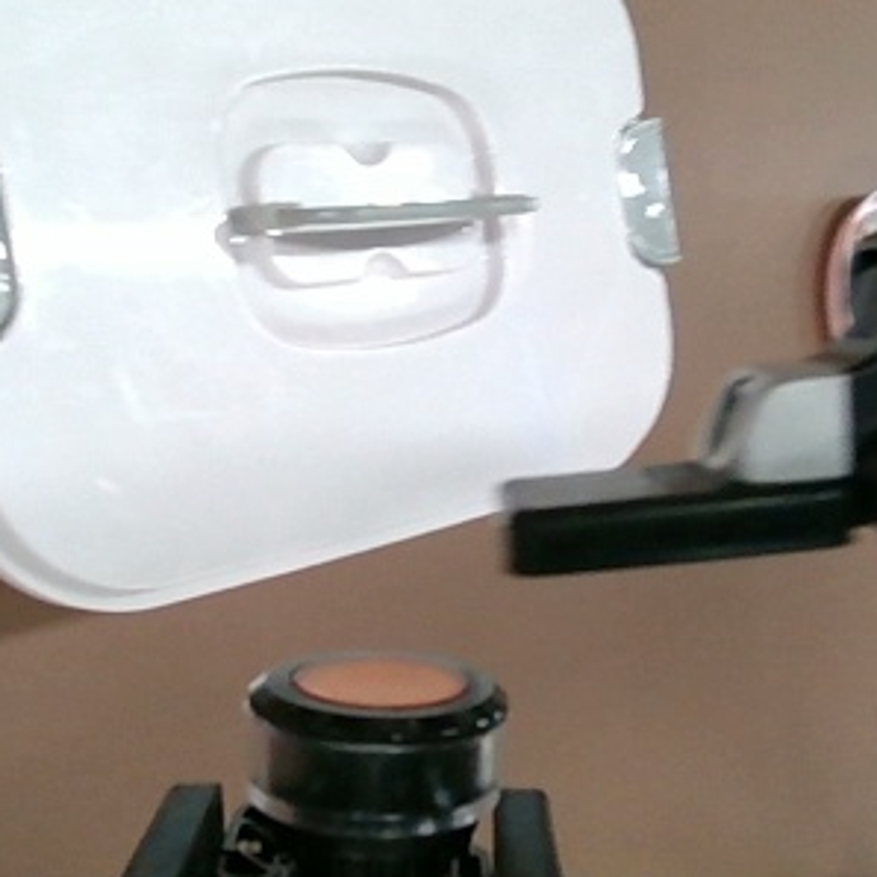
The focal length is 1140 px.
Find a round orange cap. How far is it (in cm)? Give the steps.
Position in the image: (375, 690)
Endpoints: (292, 677), (466, 688)
Span in pixels = sqrt((466 - 292)**2 + (688 - 677)**2) = 174 px
Real span ~ 2.2 cm
Distance from the camera = focal length * real span / span in pixels = 1140 * 2.2 / 174 = 14.4 cm
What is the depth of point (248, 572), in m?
0.376
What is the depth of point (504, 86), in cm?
44.6
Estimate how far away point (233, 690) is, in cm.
54.6
